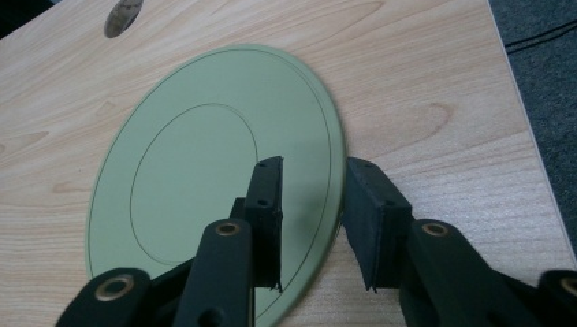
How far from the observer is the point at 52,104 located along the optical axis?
0.864ft

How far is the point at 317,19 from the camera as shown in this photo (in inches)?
6.10

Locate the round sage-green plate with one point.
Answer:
[204,156]

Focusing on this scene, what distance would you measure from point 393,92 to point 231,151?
7.7 cm

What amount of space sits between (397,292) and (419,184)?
3.8 cm

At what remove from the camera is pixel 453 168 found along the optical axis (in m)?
0.104

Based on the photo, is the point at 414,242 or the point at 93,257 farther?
the point at 93,257

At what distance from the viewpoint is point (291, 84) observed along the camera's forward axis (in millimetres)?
141

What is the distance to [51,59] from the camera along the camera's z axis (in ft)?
0.982

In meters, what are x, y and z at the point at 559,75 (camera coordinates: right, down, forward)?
(0.600, -0.194, 0.653)

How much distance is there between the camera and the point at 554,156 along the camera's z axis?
60.9cm

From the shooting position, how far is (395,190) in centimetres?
7.5

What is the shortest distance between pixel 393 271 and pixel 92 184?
19.9cm

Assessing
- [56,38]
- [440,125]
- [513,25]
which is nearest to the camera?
[440,125]

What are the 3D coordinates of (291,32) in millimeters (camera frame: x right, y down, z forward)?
(2, -71, 160)

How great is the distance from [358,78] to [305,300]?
9.5 cm

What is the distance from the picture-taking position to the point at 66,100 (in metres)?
0.253

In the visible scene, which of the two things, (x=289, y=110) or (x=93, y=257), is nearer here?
(x=289, y=110)
